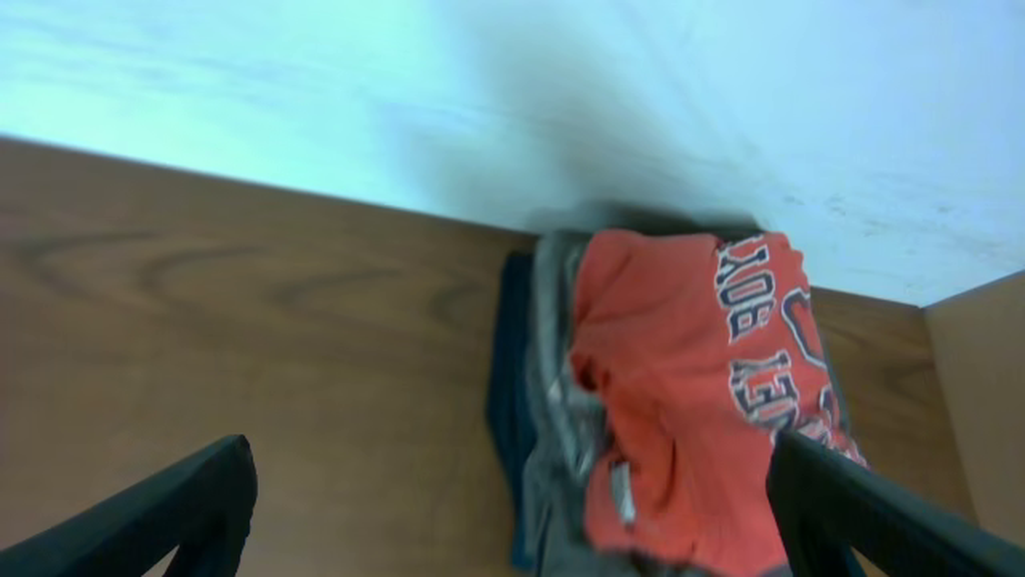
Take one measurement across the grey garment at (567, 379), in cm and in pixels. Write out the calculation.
Physical size ~ 18.1 cm
Edges: (555, 232), (575, 478)
Apparent size = sqrt((575 - 555)**2 + (478 - 232)**2) = 247 px
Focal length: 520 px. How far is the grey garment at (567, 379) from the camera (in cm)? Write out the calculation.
Distance from the camera = focal length * physical size / apparent size = 520 * 18.1 / 247 = 38.1 cm
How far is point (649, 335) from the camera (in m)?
0.35
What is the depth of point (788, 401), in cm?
35.3
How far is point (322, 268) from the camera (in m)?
0.47
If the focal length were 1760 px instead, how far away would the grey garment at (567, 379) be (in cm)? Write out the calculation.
Distance from the camera = focal length * physical size / apparent size = 1760 * 18.1 / 247 = 129.0 cm
